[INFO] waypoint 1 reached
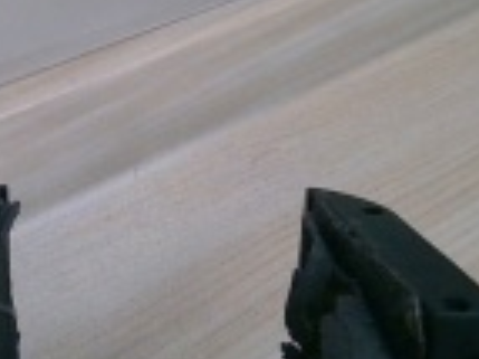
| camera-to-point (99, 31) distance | 170 mm |
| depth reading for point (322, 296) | 98 mm |
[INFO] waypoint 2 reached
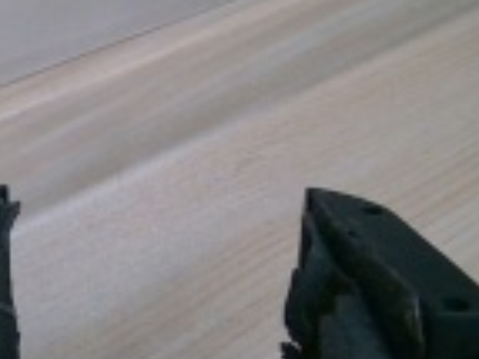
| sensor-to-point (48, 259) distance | 141 mm |
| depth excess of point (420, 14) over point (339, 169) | 47 mm |
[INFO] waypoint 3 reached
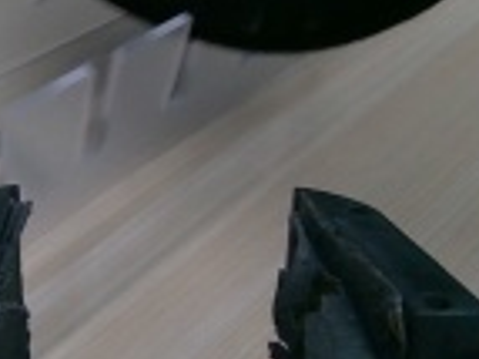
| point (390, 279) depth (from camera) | 85 mm |
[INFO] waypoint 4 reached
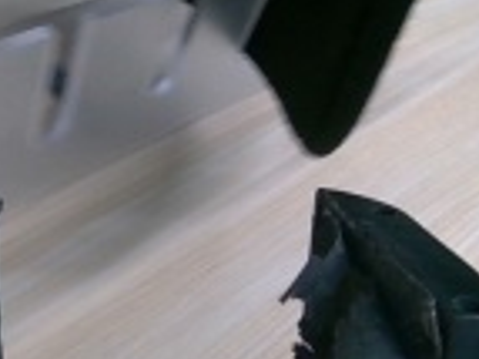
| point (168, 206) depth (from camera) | 218 mm |
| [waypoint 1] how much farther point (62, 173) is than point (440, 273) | 70 mm |
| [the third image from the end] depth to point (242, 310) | 151 mm |
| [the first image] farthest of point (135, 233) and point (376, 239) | point (135, 233) |
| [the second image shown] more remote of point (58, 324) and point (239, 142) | point (239, 142) |
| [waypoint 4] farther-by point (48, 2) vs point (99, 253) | 48 mm |
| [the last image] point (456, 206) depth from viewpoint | 271 mm |
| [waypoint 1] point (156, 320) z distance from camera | 141 mm |
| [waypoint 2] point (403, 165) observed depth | 191 mm |
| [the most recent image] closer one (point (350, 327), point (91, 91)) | point (350, 327) |
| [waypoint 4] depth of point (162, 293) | 197 mm |
